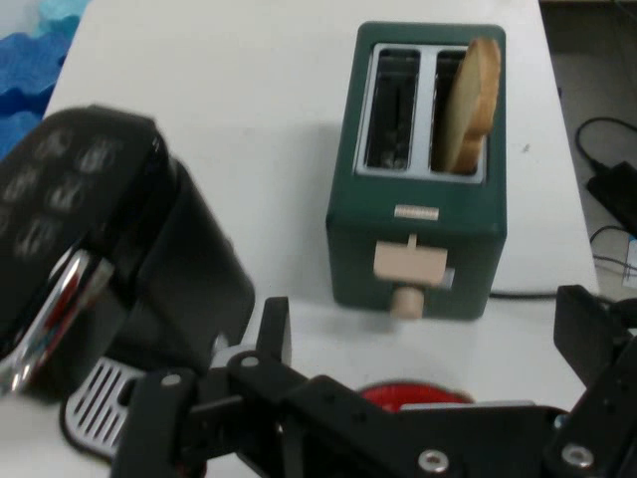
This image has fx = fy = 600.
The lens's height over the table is 50.4 centimeters.
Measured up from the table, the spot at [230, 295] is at 6.4 centimeters.
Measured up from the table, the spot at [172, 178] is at 20.3 centimeters.
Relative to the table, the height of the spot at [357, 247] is 12.4 centimeters.
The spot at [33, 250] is 23.9 centimeters above the table.
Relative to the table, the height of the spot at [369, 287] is 5.5 centimeters.
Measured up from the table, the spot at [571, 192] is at 0.0 centimeters.
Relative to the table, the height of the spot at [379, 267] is 14.2 centimeters.
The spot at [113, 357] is 2.5 centimeters above the table.
